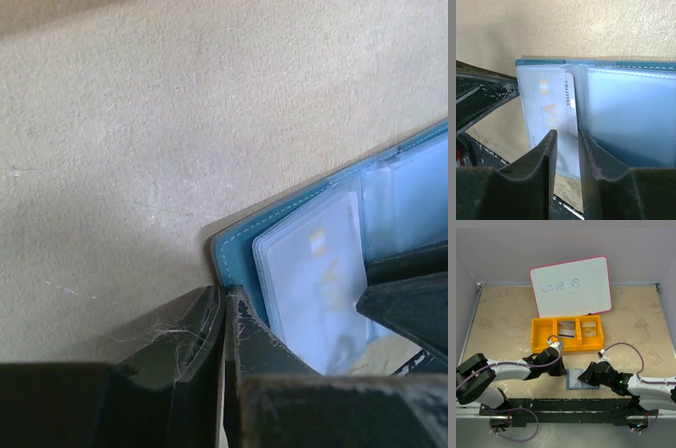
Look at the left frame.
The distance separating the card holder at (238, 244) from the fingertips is 2.0 cm.
